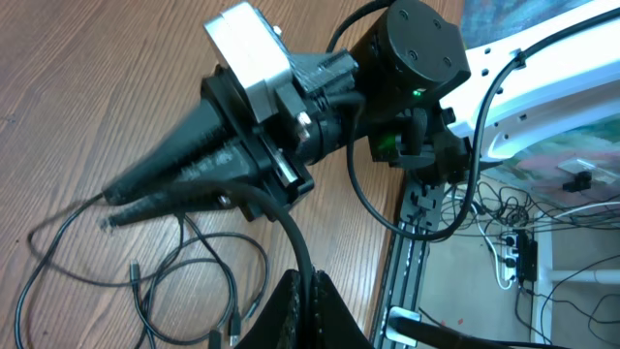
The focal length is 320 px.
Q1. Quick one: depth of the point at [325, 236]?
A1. 49.3 cm from the camera.

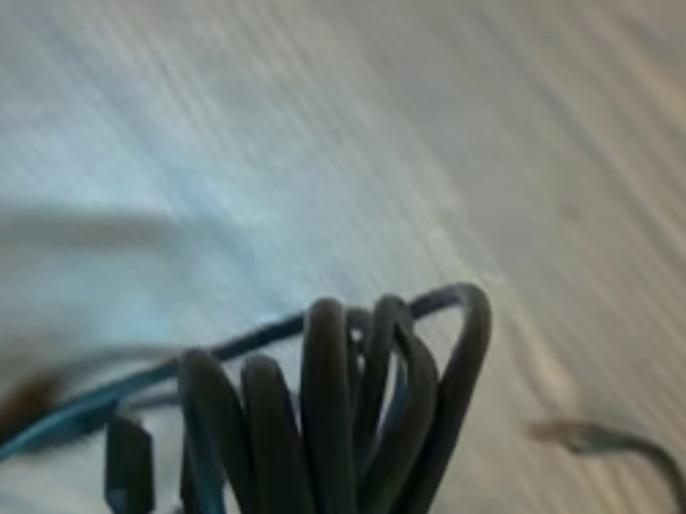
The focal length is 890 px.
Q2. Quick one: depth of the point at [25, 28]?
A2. 26.3 cm from the camera.

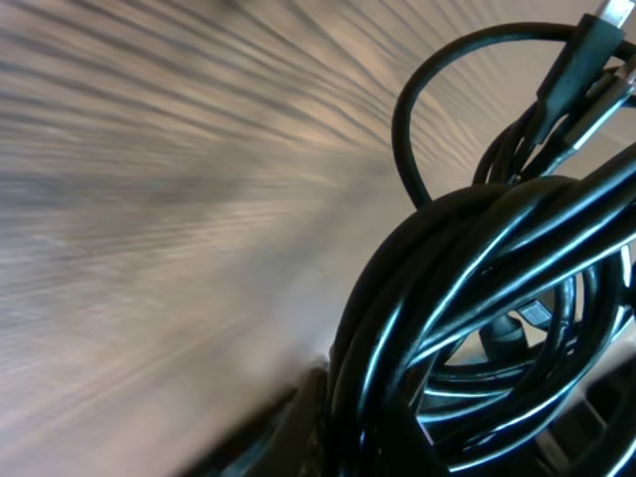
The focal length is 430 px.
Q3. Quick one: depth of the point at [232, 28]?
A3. 12.7 cm from the camera.

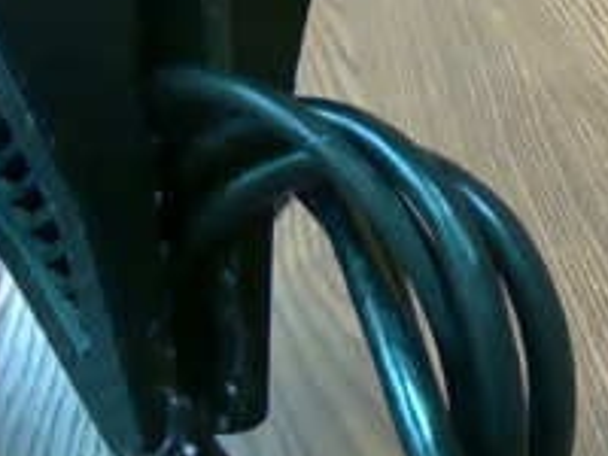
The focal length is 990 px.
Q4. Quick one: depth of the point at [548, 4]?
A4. 60.6 cm from the camera.

